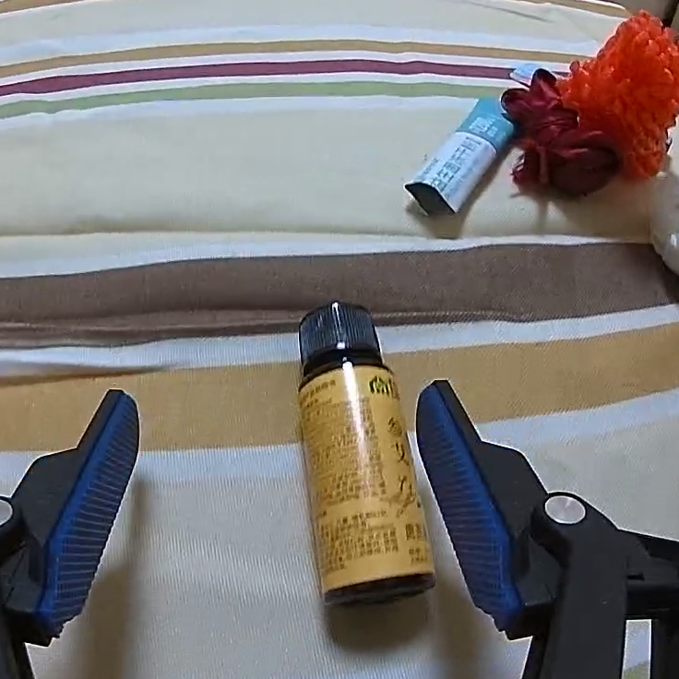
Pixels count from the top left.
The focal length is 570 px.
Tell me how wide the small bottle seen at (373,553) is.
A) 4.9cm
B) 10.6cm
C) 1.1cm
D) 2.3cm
D) 2.3cm
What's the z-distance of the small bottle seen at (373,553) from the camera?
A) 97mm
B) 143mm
A) 97mm
